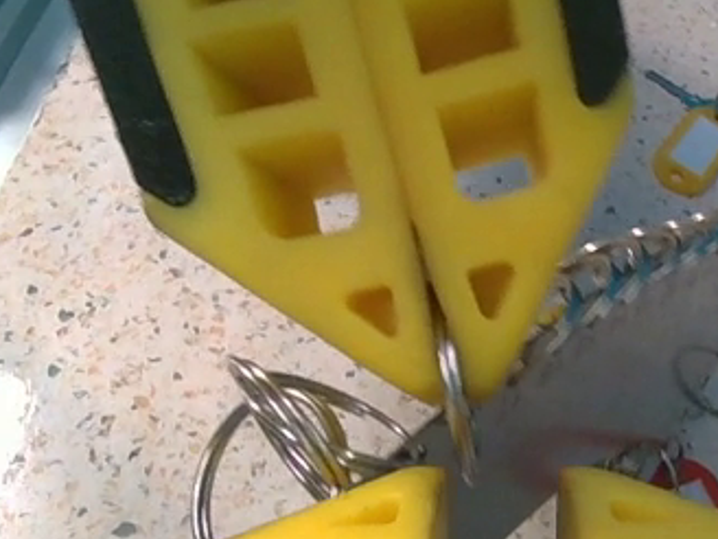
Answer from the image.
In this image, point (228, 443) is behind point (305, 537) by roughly 6.0 inches.
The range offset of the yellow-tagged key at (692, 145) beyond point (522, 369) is 7.5 inches.
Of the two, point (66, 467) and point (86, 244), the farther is point (86, 244).
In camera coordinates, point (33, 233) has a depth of 10.3 inches.
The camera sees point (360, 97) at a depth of 3.4 inches.
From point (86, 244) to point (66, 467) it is 2.6 inches.
